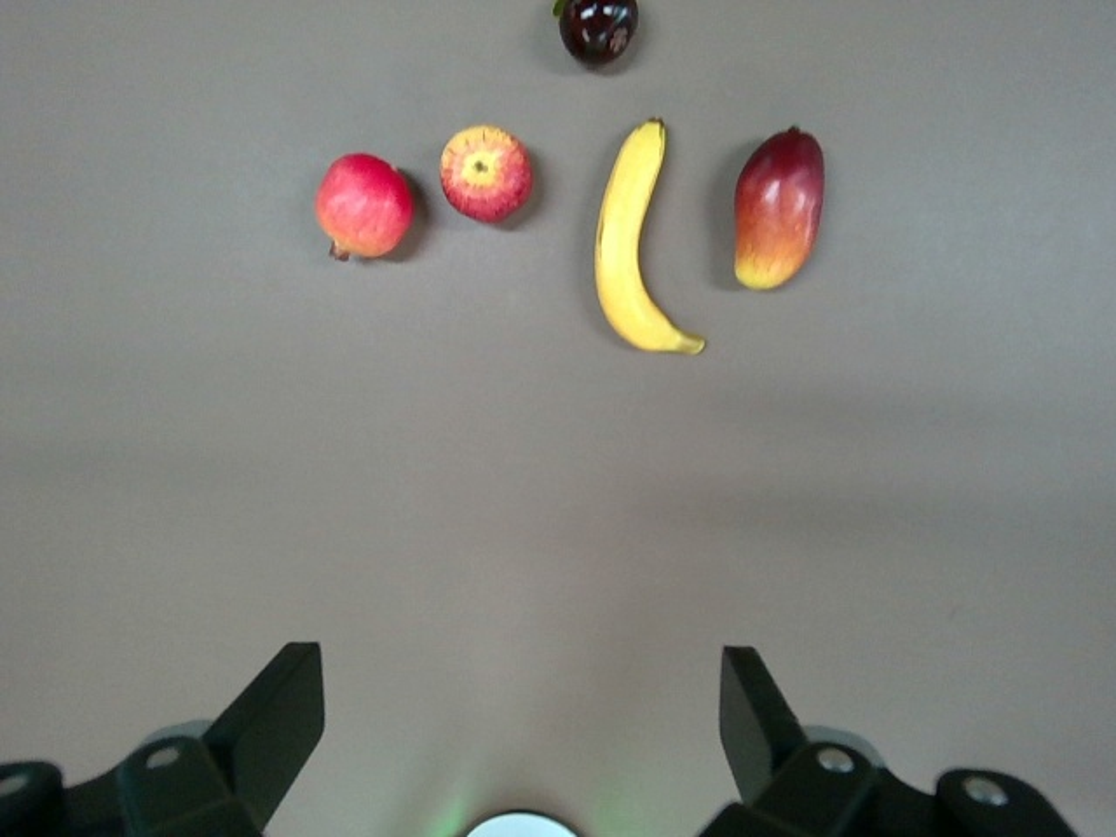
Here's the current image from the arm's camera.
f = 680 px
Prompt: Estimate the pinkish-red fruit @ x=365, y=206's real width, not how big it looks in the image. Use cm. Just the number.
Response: 7.6

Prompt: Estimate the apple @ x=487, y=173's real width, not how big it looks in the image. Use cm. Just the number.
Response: 7.1

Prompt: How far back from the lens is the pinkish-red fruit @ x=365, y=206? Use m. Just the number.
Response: 0.523

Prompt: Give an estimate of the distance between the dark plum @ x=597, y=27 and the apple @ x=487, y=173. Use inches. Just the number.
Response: 5.4

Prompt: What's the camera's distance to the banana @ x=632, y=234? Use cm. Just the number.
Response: 54.3

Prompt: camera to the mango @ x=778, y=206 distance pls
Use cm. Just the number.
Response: 51.2

